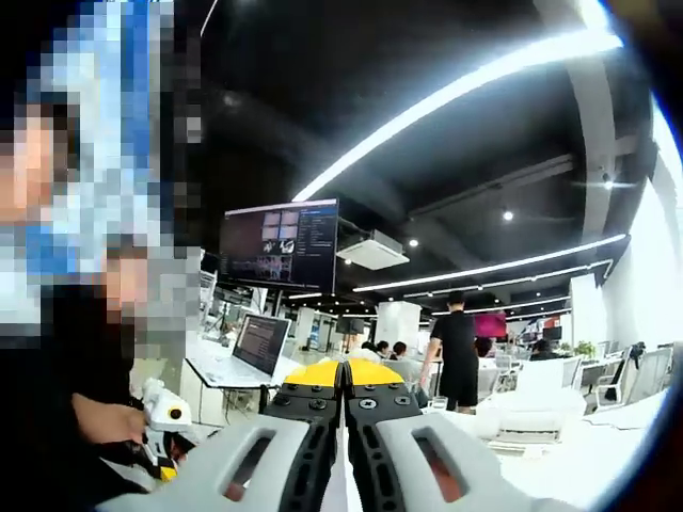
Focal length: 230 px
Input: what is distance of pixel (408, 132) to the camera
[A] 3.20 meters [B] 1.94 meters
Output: B
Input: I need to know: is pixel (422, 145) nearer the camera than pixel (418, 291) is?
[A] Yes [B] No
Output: A
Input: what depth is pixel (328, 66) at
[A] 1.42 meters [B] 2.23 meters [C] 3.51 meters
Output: A
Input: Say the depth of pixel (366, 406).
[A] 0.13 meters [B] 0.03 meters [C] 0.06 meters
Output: C
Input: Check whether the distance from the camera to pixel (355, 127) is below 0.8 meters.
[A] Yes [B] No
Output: B
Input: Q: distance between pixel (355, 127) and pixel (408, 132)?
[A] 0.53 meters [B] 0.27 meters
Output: A
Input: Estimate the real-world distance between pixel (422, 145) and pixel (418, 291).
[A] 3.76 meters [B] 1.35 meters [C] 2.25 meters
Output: A
